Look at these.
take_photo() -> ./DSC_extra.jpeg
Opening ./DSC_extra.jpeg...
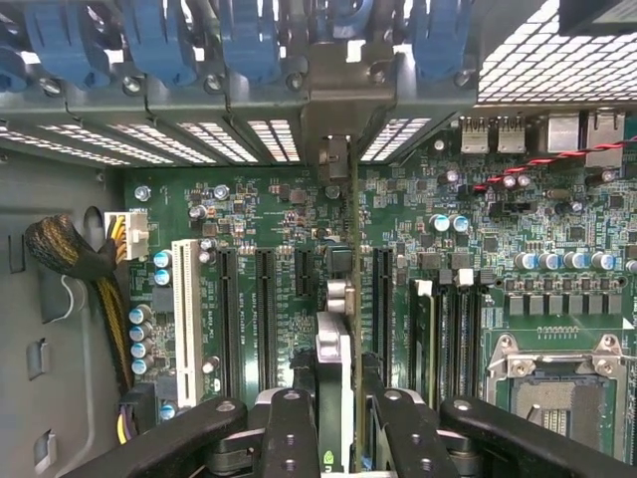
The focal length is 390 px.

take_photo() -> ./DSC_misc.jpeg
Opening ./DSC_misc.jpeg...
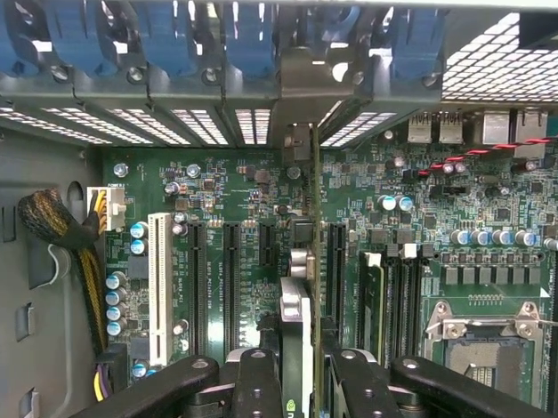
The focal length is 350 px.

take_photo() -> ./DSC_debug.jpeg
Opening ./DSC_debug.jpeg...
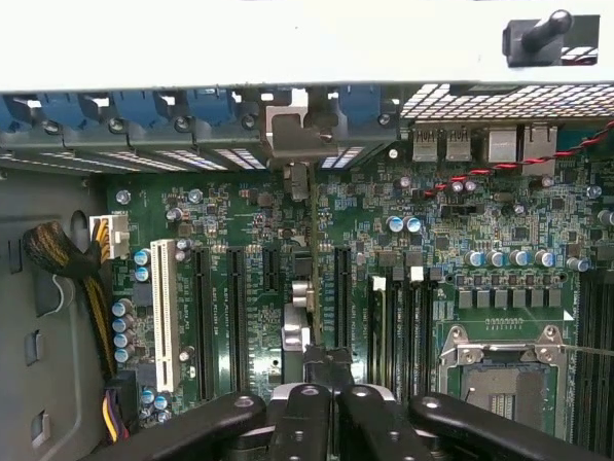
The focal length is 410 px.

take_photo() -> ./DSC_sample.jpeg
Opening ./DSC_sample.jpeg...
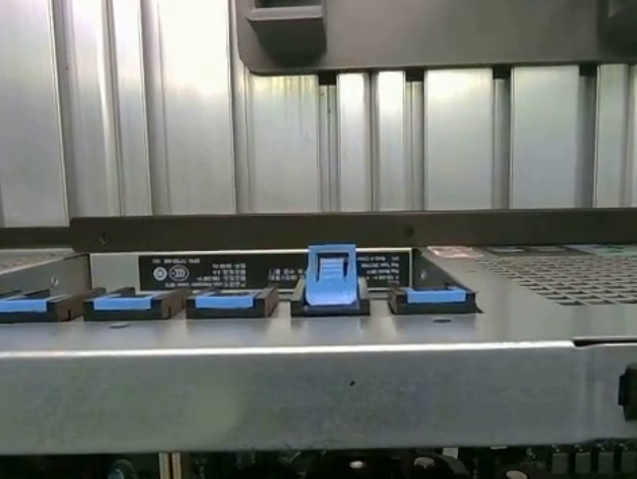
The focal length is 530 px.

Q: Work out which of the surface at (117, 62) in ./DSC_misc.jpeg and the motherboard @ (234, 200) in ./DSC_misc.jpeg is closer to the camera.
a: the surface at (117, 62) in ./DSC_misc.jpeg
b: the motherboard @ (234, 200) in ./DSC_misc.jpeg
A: a: the surface at (117, 62) in ./DSC_misc.jpeg
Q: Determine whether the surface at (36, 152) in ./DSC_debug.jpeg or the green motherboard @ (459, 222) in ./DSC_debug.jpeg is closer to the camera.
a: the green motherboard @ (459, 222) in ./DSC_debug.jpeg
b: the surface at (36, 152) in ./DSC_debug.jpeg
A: b: the surface at (36, 152) in ./DSC_debug.jpeg
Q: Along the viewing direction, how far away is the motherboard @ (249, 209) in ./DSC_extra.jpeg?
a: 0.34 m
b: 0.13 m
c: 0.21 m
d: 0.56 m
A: c: 0.21 m
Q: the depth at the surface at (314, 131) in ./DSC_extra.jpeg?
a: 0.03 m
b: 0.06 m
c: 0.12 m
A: c: 0.12 m
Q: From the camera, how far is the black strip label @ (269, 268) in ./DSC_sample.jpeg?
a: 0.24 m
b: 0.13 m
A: a: 0.24 m
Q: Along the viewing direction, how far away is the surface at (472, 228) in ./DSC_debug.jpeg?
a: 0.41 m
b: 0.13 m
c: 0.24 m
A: c: 0.24 m
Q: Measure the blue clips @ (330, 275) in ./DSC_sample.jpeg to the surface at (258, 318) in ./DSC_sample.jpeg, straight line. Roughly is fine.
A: 0.02 m
